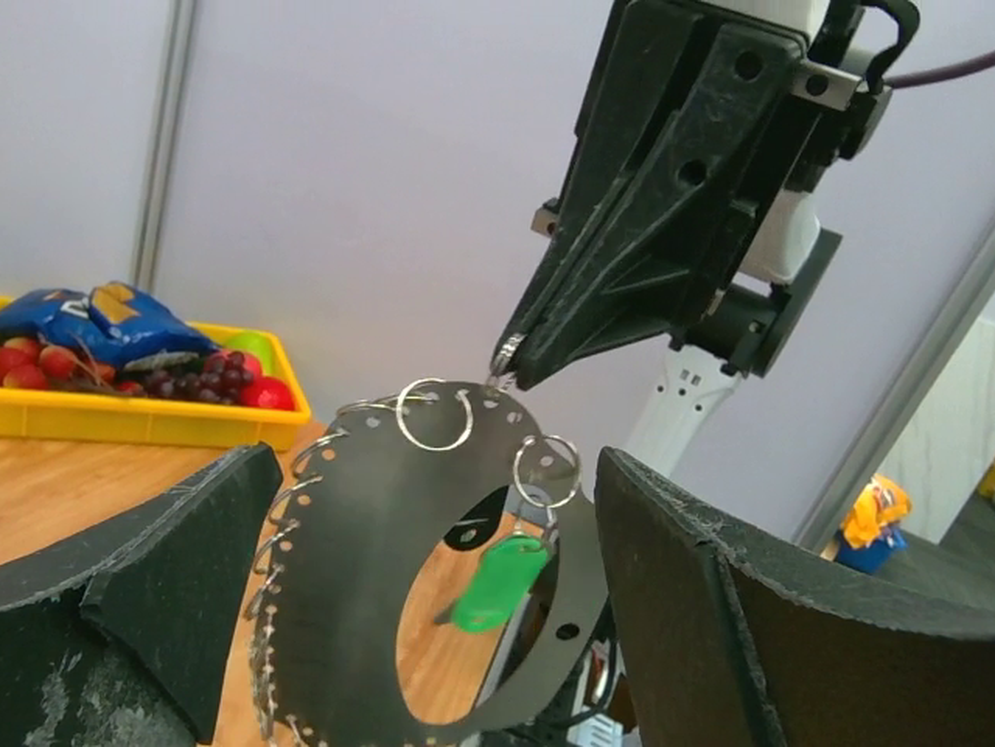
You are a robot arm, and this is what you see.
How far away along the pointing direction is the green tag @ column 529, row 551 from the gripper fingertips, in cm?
1.3
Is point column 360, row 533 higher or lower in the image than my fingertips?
Lower
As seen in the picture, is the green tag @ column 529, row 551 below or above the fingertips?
Below
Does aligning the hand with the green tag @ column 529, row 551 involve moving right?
Yes
